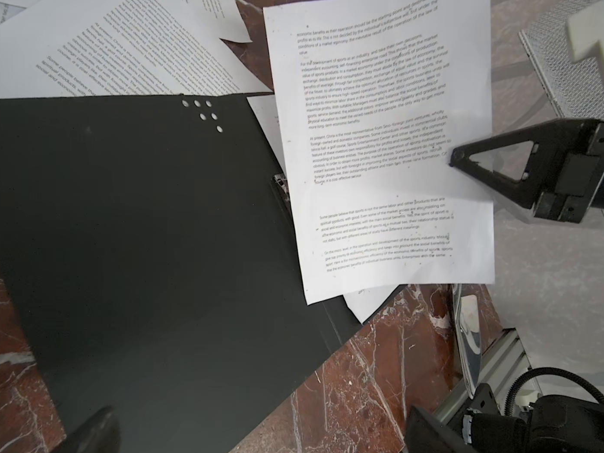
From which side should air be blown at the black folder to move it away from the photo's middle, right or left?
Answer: Right.
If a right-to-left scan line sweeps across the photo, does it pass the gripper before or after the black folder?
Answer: Before.
